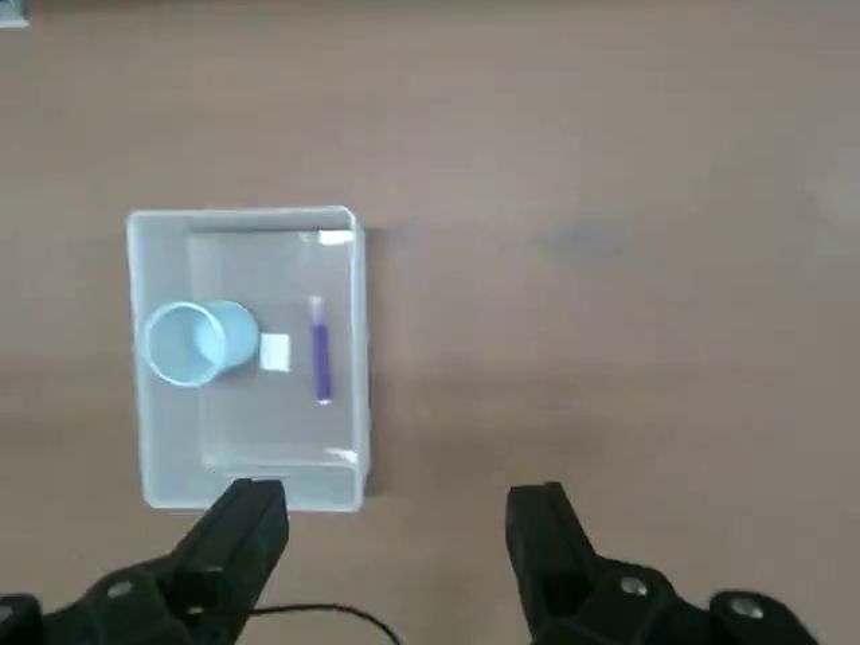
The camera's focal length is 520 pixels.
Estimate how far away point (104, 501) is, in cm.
68.0
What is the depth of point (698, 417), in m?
0.63
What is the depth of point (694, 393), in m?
0.62
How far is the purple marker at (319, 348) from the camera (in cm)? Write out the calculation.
True span ≈ 13.3 cm
Edge pixels: (316, 295), (324, 403)
Span in the image = √((324 - 316)² + (403 - 295)²) = 108 px
Distance from the camera = focal length · true span / span in the image = 520 · 13.3 / 108 = 64.0 cm
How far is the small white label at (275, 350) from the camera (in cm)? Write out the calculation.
True span ≈ 4.5 cm
Edge pixels: (275, 333), (275, 370)
Span in the image = 370 - 333 = 37 px
Distance from the camera = focal length · true span / span in the image = 520 · 4.5 / 37 = 63.2 cm
